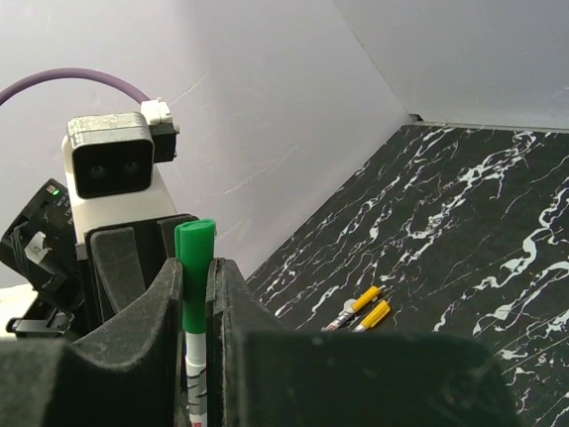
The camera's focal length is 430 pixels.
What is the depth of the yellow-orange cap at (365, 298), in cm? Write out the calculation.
Actual size ≈ 4.2 cm
Endpoints: (353, 310), (377, 288)
Apparent size = √((377 - 353)² + (310 - 288)²) = 33 px
Depth = focal length · actual size / apparent size = 430 · 4.2 / 33 = 54.7 cm
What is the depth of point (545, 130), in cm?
57.3
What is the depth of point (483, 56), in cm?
59.2
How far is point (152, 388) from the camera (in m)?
0.064
